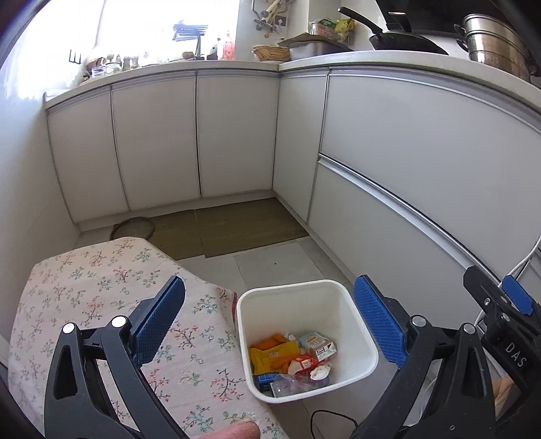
- What is the direct line distance between the pale countertop at pixel column 210, row 66 and the surface at column 232, row 145?
- 413 mm
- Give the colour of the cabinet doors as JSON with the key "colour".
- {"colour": "white"}
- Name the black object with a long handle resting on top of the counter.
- a frying pan
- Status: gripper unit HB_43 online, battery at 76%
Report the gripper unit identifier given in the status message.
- HB_43
- What's the extra depth of the spot at pixel column 243, row 226 beyond the pale countertop at pixel column 210, row 66?
- 309 mm
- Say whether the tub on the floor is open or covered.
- open
